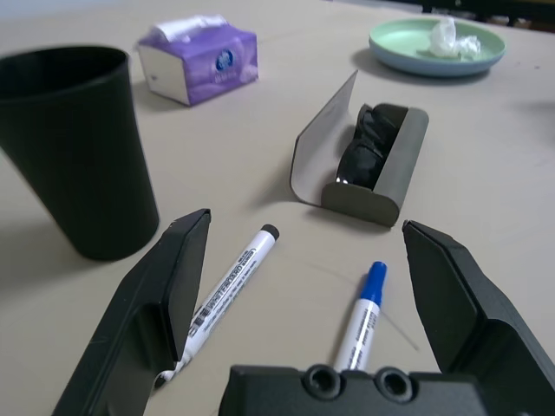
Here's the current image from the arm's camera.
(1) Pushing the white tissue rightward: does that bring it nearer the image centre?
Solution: no
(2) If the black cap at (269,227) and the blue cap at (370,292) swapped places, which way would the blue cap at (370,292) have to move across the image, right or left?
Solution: left
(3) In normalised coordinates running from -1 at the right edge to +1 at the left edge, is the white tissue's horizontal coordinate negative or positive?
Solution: negative
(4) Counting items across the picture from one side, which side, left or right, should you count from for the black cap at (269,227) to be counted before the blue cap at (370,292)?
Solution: left
